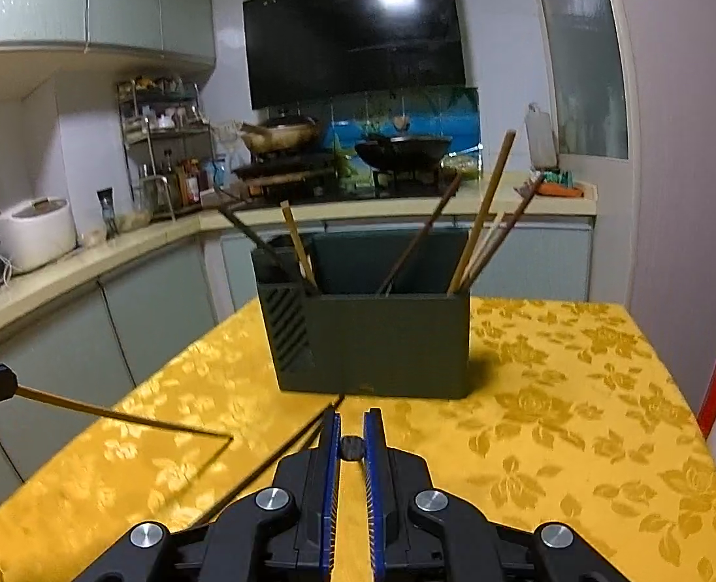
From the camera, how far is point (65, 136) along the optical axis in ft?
3.410

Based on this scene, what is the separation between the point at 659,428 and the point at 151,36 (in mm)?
1761

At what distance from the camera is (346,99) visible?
1.512 meters

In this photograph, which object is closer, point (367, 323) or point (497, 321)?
point (367, 323)

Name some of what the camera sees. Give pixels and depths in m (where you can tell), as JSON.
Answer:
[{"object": "dark green utensil holder", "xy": [369, 341], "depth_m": 0.387}, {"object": "stick", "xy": [119, 416]}, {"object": "dark chopstick", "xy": [353, 447]}]

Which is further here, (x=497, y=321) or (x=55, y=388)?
(x=55, y=388)

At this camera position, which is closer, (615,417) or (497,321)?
(615,417)

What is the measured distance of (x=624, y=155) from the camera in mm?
704

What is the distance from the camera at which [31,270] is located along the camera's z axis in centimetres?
91.3

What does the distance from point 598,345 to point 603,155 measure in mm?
663

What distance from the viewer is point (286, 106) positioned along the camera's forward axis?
156.4 cm

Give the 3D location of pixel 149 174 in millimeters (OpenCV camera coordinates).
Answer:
(-799, -469, 1369)

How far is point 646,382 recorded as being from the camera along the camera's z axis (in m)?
0.360

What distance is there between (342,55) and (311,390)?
134.6 centimetres

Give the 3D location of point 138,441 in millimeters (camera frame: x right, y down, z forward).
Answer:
(-232, 155, 357)

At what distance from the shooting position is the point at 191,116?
151.1 centimetres

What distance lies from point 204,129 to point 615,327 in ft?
5.492

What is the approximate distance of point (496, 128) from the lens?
140.7 centimetres
